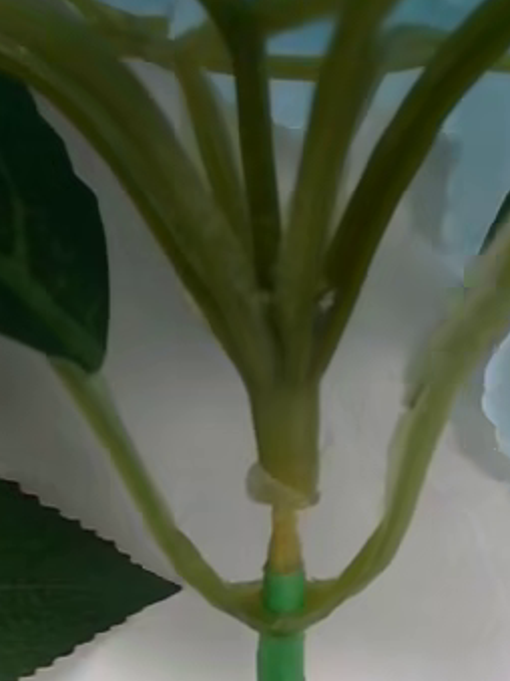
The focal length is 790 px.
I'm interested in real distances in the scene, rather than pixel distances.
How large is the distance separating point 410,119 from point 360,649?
74 millimetres

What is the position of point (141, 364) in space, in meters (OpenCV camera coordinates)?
(-0.016, 0.004, 0.114)

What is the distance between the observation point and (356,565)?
11.2 cm

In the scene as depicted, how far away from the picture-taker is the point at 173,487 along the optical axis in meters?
0.115

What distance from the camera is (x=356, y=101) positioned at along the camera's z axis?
95 millimetres

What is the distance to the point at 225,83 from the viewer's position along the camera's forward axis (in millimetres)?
97

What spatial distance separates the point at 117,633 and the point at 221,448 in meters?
0.035

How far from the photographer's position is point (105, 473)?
116 mm

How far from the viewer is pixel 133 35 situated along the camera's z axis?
0.323 ft

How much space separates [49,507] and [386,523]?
4.8cm

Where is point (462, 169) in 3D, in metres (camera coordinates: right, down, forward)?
(0.024, -0.020, 0.096)

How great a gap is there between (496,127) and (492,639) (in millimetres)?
70

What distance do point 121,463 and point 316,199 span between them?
1.90 inches

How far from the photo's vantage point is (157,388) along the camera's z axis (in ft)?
0.374

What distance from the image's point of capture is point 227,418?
0.113 m

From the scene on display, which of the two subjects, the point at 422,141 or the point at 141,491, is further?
the point at 141,491

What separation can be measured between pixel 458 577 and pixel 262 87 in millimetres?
70

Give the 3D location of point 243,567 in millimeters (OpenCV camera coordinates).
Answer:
(-2, 34, 115)

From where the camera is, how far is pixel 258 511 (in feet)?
0.372
